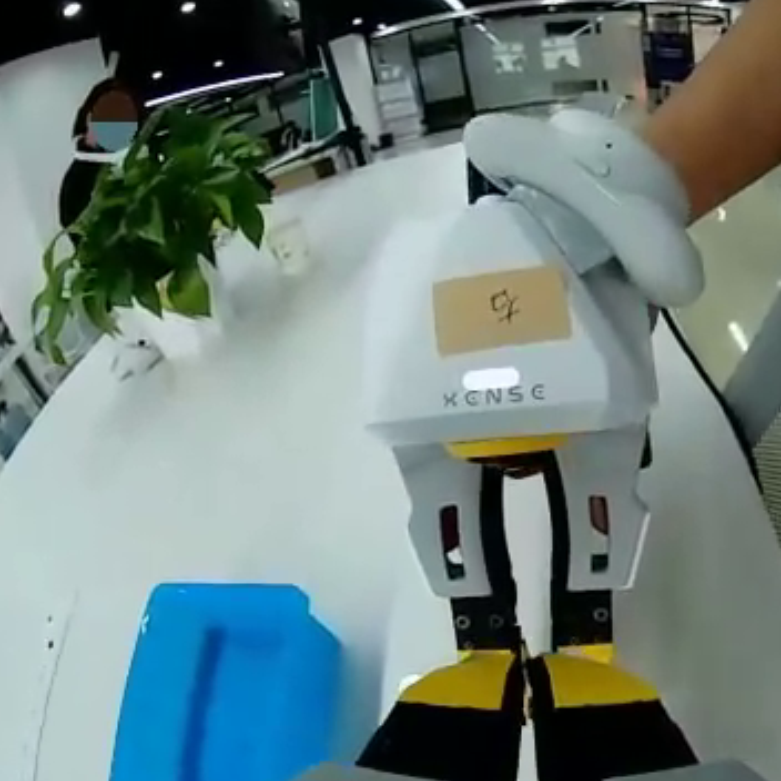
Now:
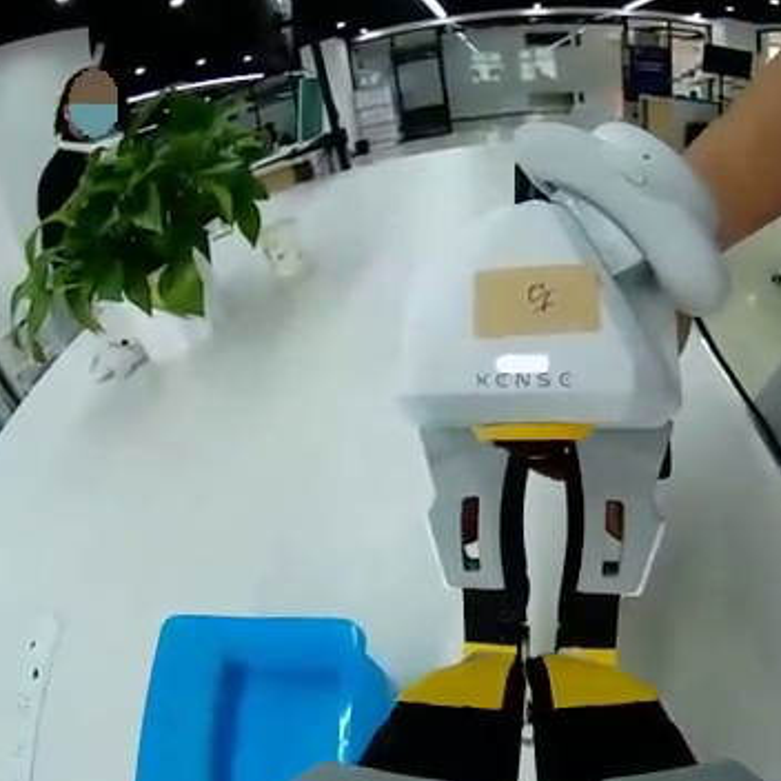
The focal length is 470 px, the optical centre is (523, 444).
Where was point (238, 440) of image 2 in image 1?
[238, 431]
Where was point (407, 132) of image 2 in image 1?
[430, 124]
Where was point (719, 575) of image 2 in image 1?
[664, 563]
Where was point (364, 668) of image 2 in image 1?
[311, 628]
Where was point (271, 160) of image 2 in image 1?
[287, 160]
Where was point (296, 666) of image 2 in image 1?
[264, 632]
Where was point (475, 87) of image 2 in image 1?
[498, 78]
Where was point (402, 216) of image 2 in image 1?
[409, 211]
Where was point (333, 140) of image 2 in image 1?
[348, 138]
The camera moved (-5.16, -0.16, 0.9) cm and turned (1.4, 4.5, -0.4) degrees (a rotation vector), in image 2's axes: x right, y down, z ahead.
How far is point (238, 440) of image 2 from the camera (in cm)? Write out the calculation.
Same point in image 1: (238, 431)
Lens distortion: too large to triangulate
Depth ≈ 35.8 cm
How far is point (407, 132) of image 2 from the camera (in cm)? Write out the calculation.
Same point in image 1: (430, 124)
Lens distortion: too large to triangulate
Depth ≈ 467.2 cm
